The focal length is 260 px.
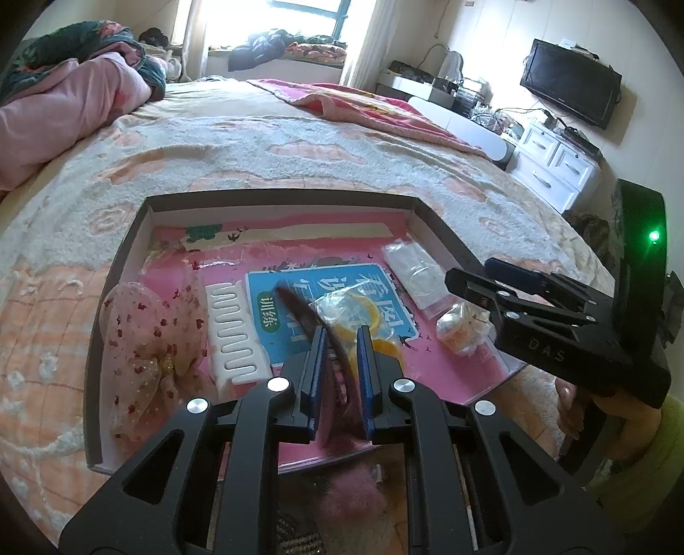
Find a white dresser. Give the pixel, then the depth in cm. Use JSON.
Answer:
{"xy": [556, 167], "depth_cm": 108.1}

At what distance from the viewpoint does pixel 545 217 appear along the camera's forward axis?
1.964 feet

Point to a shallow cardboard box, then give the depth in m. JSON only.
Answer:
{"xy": [141, 239], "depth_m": 0.178}

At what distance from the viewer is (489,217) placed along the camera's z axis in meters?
0.426

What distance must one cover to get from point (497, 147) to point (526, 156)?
0.729 ft

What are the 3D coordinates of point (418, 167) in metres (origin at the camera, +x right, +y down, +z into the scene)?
(0.165, -0.223, 0.517)

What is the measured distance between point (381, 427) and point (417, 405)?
1.2cm

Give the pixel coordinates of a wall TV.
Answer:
[571, 81]

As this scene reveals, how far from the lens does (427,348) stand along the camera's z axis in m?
0.190

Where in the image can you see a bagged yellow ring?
[368,316]

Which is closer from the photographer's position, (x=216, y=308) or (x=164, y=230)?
(x=216, y=308)

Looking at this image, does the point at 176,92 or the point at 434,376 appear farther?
the point at 176,92

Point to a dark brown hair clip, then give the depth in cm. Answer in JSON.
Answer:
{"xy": [299, 308], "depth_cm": 17.8}

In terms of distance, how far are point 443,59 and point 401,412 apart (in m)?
3.364

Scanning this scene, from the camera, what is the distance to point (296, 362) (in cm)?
9.1

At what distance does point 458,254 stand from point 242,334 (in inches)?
8.66

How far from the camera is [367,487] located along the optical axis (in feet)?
0.270

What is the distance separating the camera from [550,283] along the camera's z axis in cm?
15.9

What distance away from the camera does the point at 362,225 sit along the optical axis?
0.290 meters

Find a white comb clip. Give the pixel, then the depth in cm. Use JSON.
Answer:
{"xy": [233, 333], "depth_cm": 12.3}

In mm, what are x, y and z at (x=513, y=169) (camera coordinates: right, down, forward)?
(1133, -676, 1370)

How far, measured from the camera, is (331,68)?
213.6cm

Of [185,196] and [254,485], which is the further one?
[185,196]
